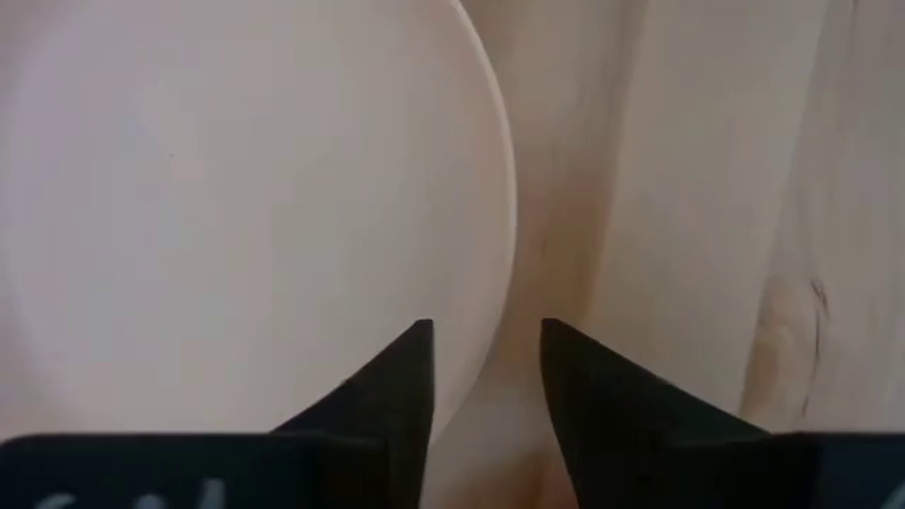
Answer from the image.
Query: What's the along-axis gap between the gripper tips and the plate at pixel x=242, y=212?
Result: 2.2 centimeters
Query: What lateral offset separates the plate at pixel x=242, y=212 from the gripper's fingertips?
Result: left 6.6 centimeters
Query: Seen from my wrist camera, is the plate at pixel x=242, y=212 above or below my line, and how far?
Result: up 2.4 centimeters
